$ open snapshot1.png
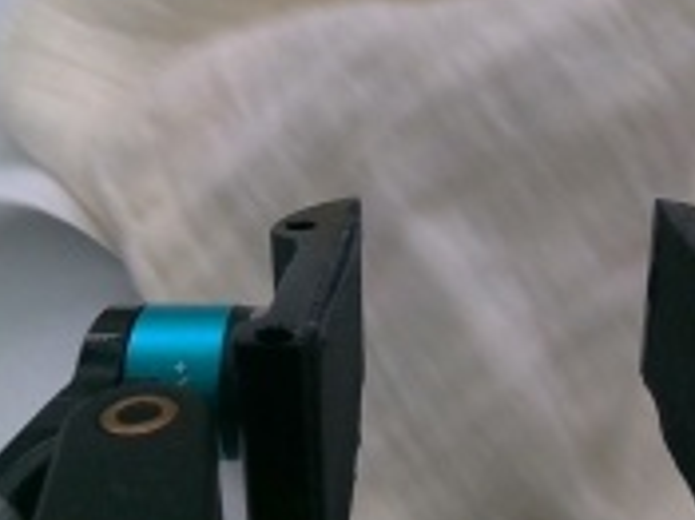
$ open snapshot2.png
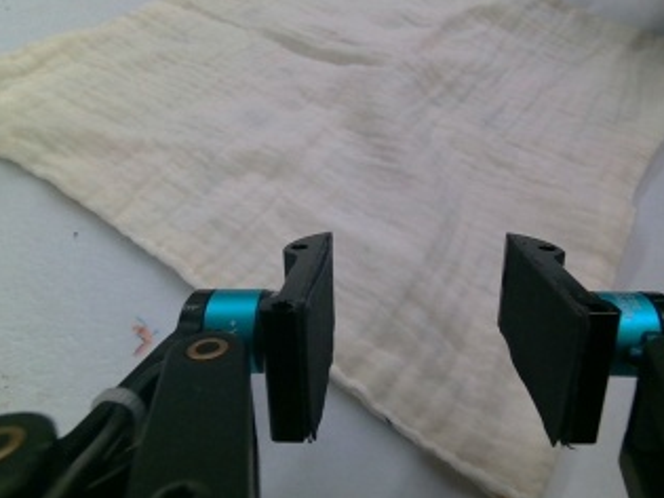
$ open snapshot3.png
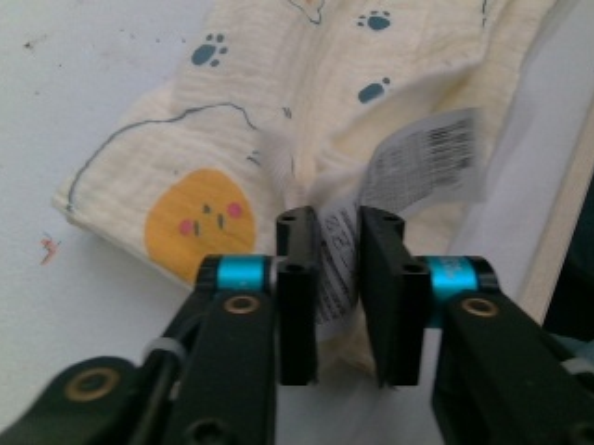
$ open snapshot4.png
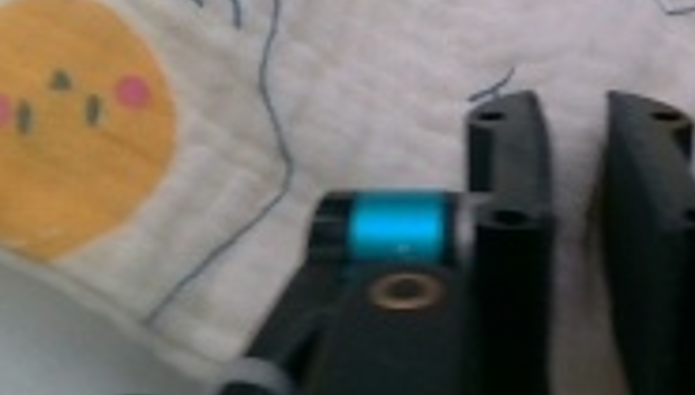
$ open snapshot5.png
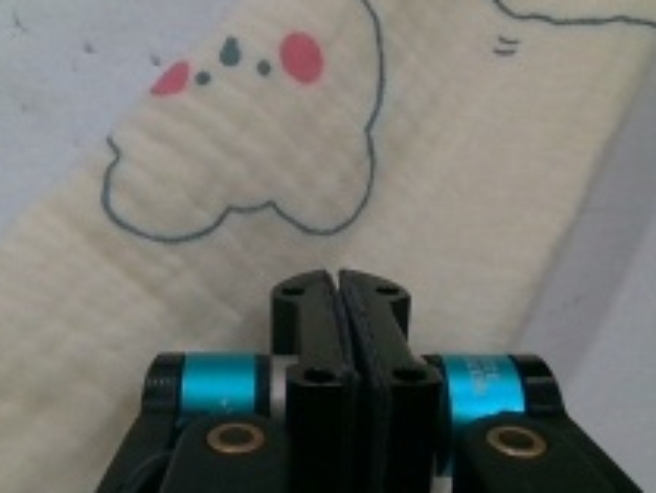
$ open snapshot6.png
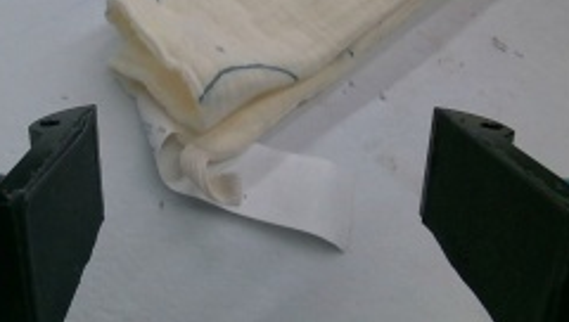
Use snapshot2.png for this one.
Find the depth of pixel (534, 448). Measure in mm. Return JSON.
{"value_mm": 128}
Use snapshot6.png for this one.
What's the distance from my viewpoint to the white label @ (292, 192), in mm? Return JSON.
{"value_mm": 187}
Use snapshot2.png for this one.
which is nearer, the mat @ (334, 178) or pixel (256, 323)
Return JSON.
{"value": "pixel (256, 323)"}
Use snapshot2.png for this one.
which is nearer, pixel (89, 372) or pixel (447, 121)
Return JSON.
{"value": "pixel (89, 372)"}
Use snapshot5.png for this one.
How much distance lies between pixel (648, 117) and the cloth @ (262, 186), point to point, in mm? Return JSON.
{"value_mm": 91}
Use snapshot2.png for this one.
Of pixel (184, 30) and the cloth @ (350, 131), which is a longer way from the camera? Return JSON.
{"value": "pixel (184, 30)"}
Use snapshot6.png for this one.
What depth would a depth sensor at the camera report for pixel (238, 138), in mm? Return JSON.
{"value_mm": 184}
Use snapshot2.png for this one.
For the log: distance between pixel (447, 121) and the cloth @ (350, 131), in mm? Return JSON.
{"value_mm": 49}
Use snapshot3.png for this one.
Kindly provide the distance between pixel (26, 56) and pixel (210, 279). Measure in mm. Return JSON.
{"value_mm": 208}
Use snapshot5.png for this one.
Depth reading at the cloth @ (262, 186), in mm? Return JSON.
{"value_mm": 112}
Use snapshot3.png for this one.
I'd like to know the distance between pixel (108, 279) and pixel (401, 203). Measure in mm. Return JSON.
{"value_mm": 102}
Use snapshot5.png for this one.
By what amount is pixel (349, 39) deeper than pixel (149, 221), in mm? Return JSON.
{"value_mm": 25}
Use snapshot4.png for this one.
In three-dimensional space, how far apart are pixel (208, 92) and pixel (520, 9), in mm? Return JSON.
{"value_mm": 48}
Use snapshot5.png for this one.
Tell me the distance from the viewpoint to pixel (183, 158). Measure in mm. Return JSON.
{"value_mm": 106}
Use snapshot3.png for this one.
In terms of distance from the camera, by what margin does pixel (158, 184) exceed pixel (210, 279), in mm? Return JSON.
{"value_mm": 36}
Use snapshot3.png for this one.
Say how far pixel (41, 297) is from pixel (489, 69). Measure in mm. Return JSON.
{"value_mm": 194}
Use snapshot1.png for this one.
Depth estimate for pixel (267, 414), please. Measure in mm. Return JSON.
{"value_mm": 73}
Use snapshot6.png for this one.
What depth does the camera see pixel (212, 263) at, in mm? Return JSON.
{"value_mm": 170}
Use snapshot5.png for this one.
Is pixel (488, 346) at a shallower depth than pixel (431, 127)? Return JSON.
{"value": true}
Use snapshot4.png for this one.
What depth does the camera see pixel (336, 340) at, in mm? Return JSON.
{"value_mm": 63}
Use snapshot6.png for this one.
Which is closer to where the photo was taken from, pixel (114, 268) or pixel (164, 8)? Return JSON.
{"value": "pixel (114, 268)"}
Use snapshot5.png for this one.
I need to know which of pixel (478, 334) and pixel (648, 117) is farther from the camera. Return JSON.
{"value": "pixel (648, 117)"}
